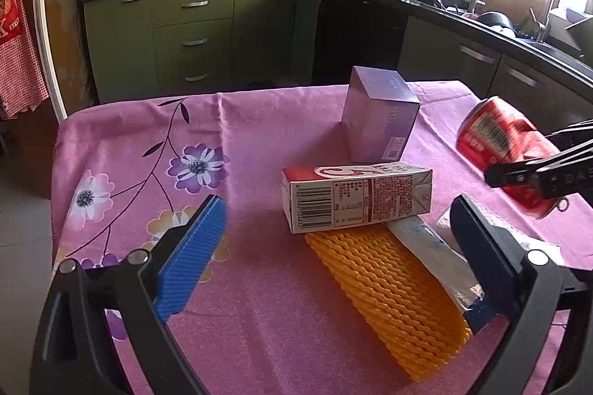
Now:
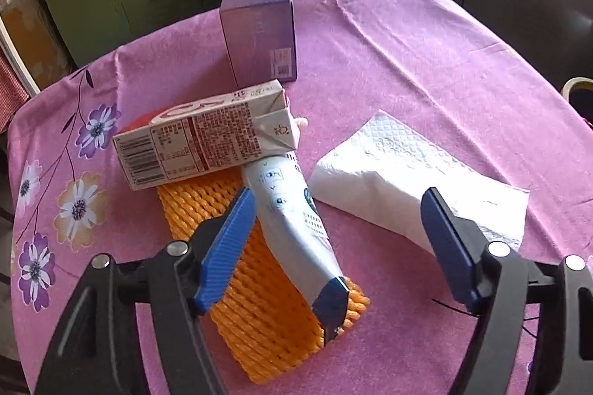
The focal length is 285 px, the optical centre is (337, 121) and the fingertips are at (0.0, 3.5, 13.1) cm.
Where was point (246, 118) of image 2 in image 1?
[409, 186]
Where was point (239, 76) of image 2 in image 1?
[356, 151]
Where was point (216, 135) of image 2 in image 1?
[386, 195]
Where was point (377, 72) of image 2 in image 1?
[453, 164]
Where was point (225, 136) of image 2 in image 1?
[392, 197]
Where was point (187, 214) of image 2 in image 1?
[354, 255]
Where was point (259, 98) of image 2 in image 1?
[418, 173]
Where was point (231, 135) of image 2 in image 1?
[397, 197]
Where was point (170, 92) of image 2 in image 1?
[280, 151]
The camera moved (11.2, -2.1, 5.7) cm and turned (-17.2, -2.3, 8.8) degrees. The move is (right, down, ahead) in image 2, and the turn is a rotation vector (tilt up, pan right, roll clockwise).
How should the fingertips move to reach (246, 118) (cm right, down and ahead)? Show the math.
Match in image 1: (409, 186)
Lens distortion: small
With the camera's turn undone = (409, 186) rotated by (17.2, 2.3, -8.8) degrees = (423, 87)
Disparity in x = 423 - 246 = 177 px
Pixels from centre = 423 - 337 = 86 px
Depth = (focal length * move right - pixels from centre * move ahead) / disparity = (285 * 11.2 - 86 * 5.7) / 177 = (3192 - 490.2) / 177 = 2701.8 / 177 = 15.3 cm
Right of the camera: about -5.1 cm
Down from the camera: about -0.1 cm
Offset = (right, down, depth) - fingertips = (-5.1, -0.1, 15.3) - (0.0, 3.5, 13.1) = (-5.1, -3.6, 2.2) cm
Between the fingers? no
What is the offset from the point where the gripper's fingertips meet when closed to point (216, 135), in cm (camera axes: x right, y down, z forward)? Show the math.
Match in image 1: (386, 195)
Lens distortion: small
With the camera's turn undone = (386, 195) rotated by (17.2, 2.3, -8.8) degrees = (400, 99)
Disparity in x = 400 - 216 = 184 px
Pixels from centre = 400 - 337 = 63 px
Depth = (focal length * move right - pixels from centre * move ahead) / disparity = (285 * 11.2 - 63 * 5.7) / 184 = (3192 - 359.1) / 184 = 2832.9 / 184 = 15.4 cm
Right of the camera: about -7.0 cm
Down from the camera: about 0.8 cm
Offset = (right, down, depth) - fingertips = (-7.0, 0.8, 15.4) - (0.0, 3.5, 13.1) = (-7.0, -2.7, 2.3) cm
Between the fingers? no
